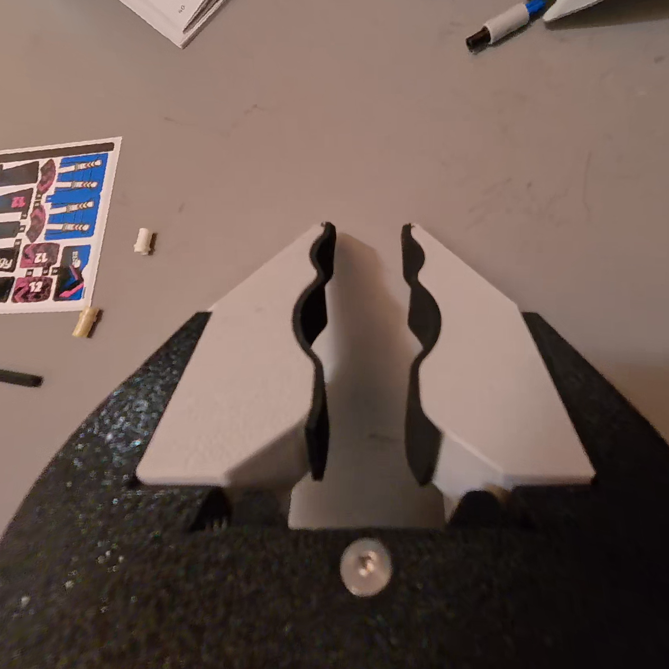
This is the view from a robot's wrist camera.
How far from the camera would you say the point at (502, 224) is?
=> ~140 mm
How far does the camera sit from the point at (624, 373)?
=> ~126 mm
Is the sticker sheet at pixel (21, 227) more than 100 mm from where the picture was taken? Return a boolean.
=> true
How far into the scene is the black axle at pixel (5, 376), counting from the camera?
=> ~181 mm
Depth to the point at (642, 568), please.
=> ~55 mm
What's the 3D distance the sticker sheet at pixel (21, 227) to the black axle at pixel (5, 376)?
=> ~66 mm
